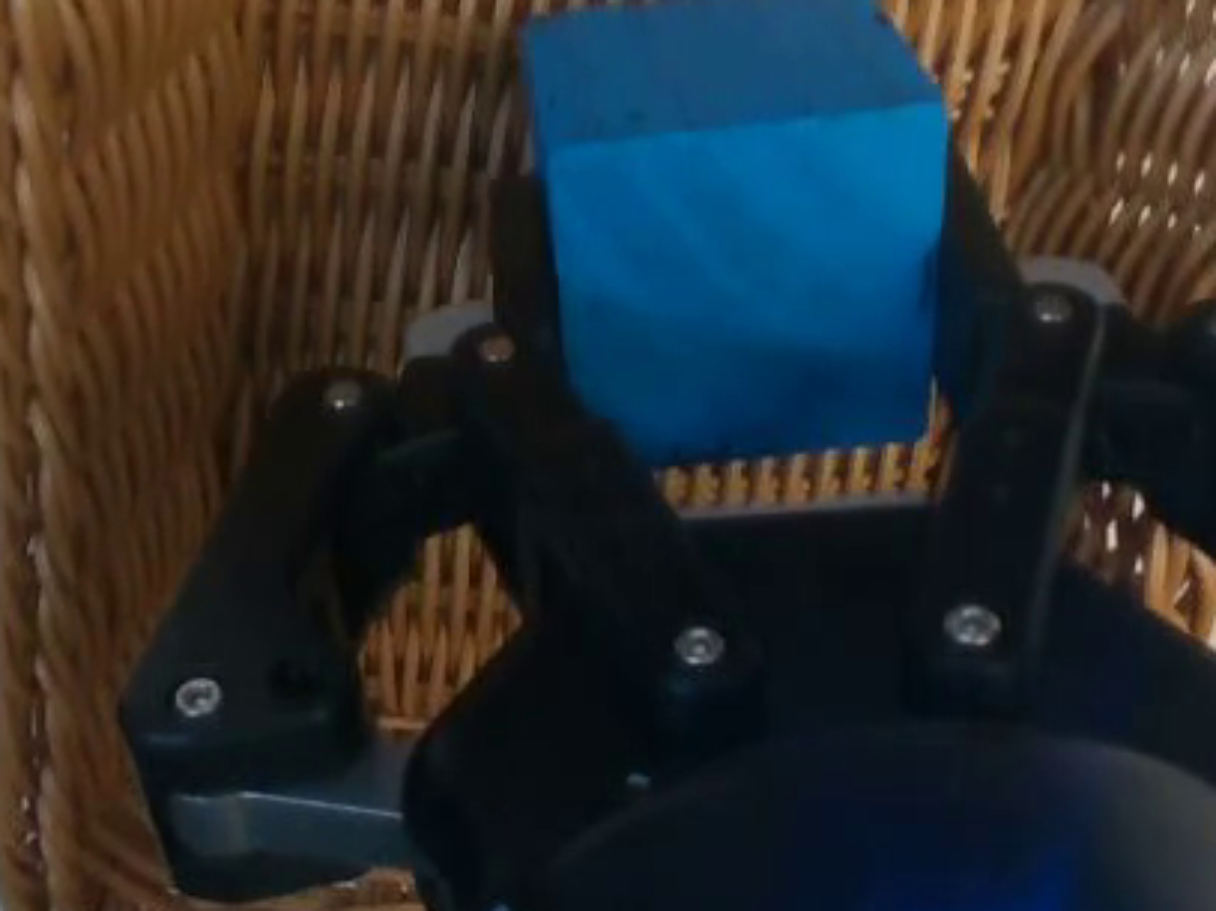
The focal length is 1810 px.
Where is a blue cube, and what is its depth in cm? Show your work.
Position in the image: (739, 144)
Opposite edges: (554, 247), (943, 200)
Apparent span = √((943 - 554)² + (247 - 200)²) = 392 px
True span ≈ 4.3 cm
Distance from the camera = focal length · true span / apparent span = 1810 · 4.3 / 392 = 19.9 cm
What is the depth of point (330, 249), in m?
0.299
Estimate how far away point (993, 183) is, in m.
0.293
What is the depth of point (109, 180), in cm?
25.4
